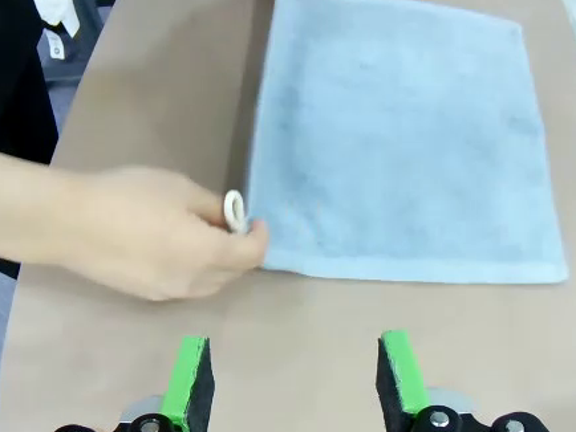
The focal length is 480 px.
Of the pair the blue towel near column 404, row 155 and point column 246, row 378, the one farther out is the blue towel near column 404, row 155.
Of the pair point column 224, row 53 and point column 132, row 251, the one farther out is point column 224, row 53.
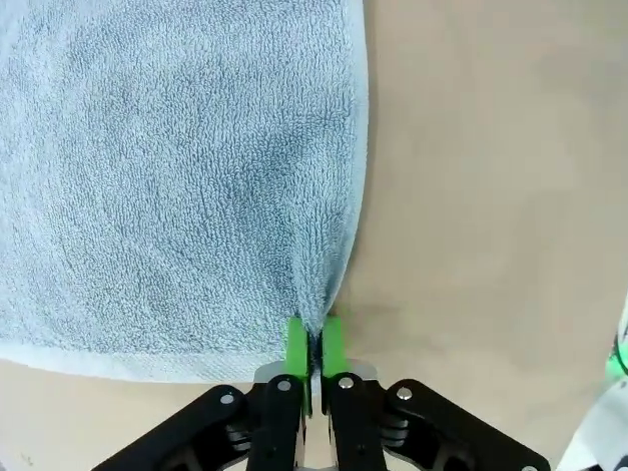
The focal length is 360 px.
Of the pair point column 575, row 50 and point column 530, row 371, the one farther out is point column 530, row 371.
